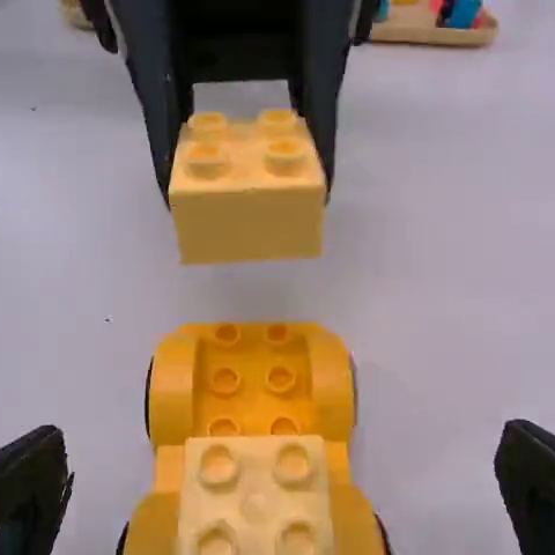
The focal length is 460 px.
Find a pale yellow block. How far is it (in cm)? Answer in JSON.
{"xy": [254, 493], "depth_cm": 9.9}
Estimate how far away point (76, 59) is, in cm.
33.7
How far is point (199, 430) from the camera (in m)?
0.12
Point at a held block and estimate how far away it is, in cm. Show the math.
Location: (248, 221)
Opposite edges: (168, 190), (325, 181)
Span in the image = √((325 − 168)² + (190 − 181)²) = 157 px
Physical span ≈ 3.3 cm
Depth = focal length × physical span ÷ span in the image = 460 × 3.3 ÷ 157 = 9.7 cm
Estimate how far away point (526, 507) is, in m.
0.08
